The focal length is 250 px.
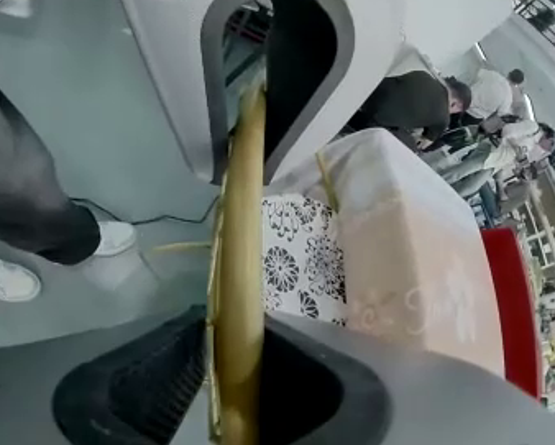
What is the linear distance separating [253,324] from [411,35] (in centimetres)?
324.6

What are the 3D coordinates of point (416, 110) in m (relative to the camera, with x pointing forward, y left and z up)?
(1.404, -0.891, 0.659)

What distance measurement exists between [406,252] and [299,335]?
1.040ft

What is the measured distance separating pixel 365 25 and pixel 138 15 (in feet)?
0.246

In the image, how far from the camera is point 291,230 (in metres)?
0.453

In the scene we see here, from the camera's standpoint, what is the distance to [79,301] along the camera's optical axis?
21.75 inches

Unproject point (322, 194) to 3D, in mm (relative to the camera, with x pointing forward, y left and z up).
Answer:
(525, -96, 57)

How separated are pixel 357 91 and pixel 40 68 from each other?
1.232m

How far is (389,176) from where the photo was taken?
398 mm

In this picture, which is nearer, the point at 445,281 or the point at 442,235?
the point at 445,281

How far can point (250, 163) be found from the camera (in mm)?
102

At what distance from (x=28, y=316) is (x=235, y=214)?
774 mm

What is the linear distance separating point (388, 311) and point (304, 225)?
204 millimetres

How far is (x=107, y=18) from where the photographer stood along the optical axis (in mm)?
867

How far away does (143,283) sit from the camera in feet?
2.265

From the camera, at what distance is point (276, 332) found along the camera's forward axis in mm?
90

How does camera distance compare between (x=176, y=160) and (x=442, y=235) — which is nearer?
(x=442, y=235)

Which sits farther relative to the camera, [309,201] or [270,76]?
[309,201]

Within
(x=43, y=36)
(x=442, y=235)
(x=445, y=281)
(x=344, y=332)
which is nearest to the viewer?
(x=344, y=332)

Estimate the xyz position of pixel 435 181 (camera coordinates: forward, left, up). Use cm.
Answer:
(55.9, -38.0, 8.7)

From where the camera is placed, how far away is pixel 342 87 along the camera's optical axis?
0.090 meters

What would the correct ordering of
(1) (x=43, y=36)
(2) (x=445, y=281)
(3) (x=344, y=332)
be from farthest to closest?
(1) (x=43, y=36) → (2) (x=445, y=281) → (3) (x=344, y=332)

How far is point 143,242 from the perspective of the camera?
2.388 feet
